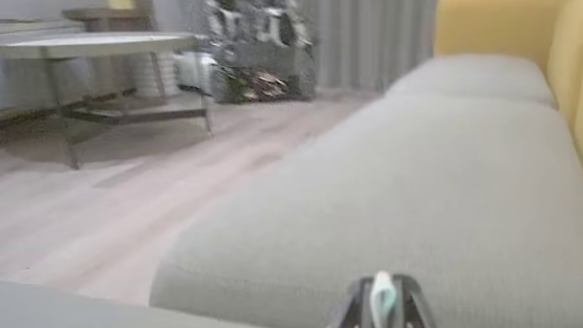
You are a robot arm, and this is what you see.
point (255, 162) z-depth: 2.12 m
distance from point (255, 162) to the low table at (86, 46): 0.74 m
the low table at (86, 46) vs point (490, 295) farther: The low table at (86, 46)
excess range of point (36, 200) relative to point (164, 298): 1.24 m
point (127, 287) camera distance: 1.20 m
point (340, 94) to point (573, 260) depth separation: 3.07 m
